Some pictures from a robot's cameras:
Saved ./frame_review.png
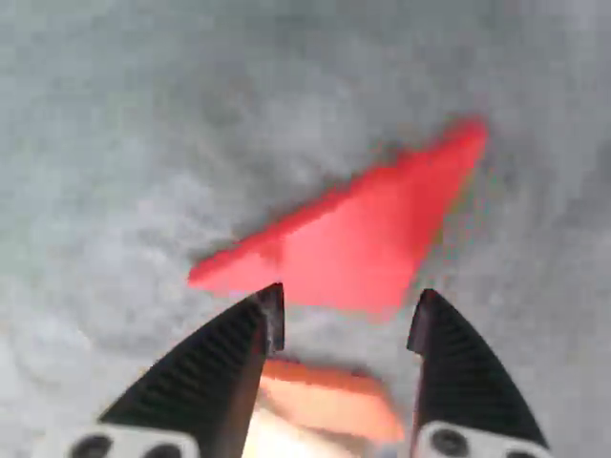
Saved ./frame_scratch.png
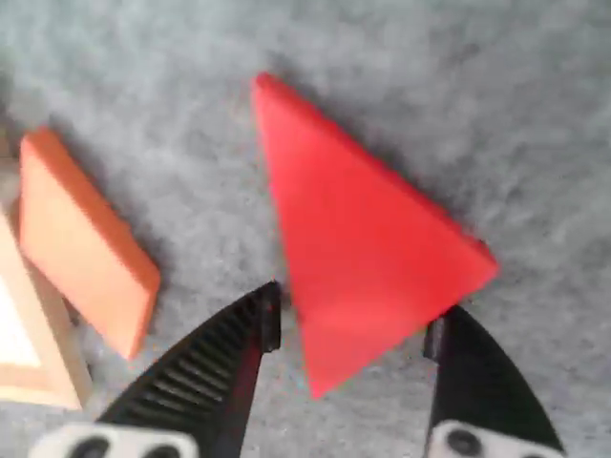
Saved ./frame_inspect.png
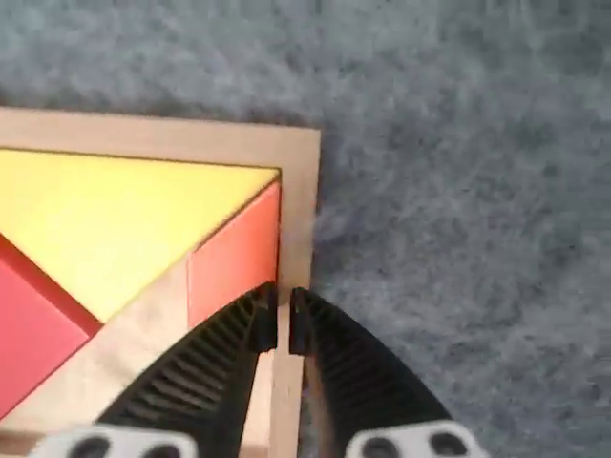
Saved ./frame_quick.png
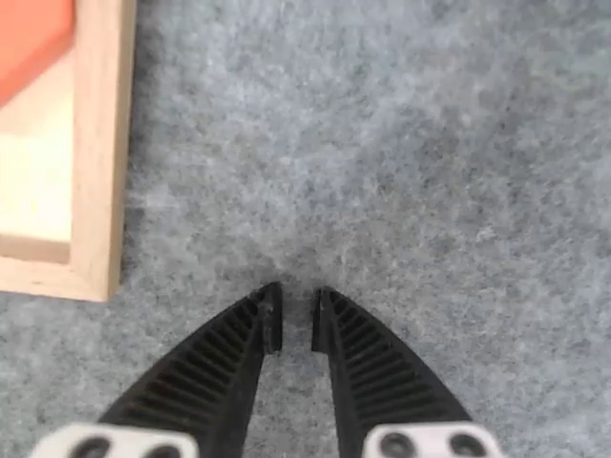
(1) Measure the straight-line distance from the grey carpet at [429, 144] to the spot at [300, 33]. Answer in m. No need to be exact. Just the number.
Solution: 0.04
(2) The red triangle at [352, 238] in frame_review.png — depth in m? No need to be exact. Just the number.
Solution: 0.13
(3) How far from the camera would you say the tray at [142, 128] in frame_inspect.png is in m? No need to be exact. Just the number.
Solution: 0.11
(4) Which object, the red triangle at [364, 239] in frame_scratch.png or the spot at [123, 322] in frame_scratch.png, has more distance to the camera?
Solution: spot at [123, 322] in frame_scratch.png
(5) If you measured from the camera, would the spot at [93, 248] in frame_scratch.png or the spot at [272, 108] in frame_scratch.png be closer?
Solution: spot at [272, 108] in frame_scratch.png
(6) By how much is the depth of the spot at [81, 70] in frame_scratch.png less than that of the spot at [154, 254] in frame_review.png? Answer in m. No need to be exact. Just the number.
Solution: 0.05
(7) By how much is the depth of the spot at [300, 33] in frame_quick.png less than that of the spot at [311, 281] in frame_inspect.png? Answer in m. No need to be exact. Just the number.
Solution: 0.03
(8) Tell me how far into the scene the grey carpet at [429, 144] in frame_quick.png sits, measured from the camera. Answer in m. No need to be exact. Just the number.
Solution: 0.11
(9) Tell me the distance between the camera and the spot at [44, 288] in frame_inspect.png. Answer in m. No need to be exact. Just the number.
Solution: 0.13
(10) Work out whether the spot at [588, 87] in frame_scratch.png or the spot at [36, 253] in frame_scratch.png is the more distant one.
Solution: spot at [36, 253] in frame_scratch.png
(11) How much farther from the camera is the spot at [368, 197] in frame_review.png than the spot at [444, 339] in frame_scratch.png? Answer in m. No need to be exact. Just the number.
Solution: 0.02
